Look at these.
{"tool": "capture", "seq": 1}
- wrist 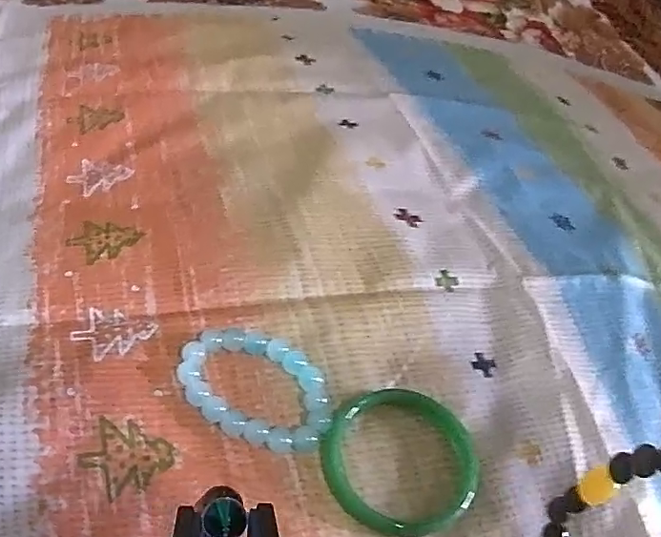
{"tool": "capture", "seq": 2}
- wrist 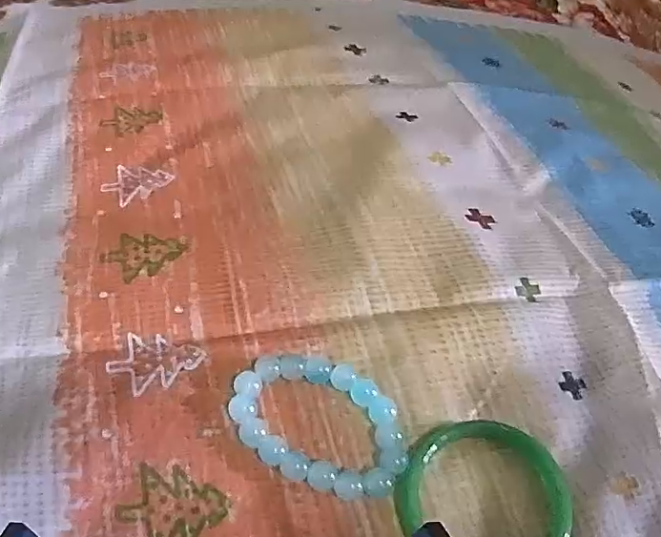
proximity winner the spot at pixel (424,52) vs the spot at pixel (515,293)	The spot at pixel (515,293)
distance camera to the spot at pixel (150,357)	24 centimeters
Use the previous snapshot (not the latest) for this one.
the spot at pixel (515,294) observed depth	36 centimeters
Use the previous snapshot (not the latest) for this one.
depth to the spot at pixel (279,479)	23 centimeters
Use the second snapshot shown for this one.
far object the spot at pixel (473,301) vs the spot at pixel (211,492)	The spot at pixel (473,301)
